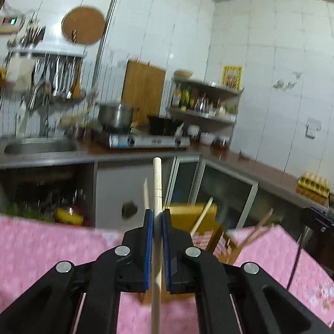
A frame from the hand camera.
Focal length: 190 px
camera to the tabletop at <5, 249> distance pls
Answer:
Roughly 0.26 meters
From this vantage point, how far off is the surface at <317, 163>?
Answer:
Roughly 1.29 meters
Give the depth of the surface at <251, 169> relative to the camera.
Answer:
Roughly 1.35 meters
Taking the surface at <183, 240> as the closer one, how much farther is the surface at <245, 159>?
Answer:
Roughly 1.59 meters
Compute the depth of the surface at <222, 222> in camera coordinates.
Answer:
Roughly 1.48 meters
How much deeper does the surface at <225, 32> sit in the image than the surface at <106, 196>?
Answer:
Roughly 0.64 meters
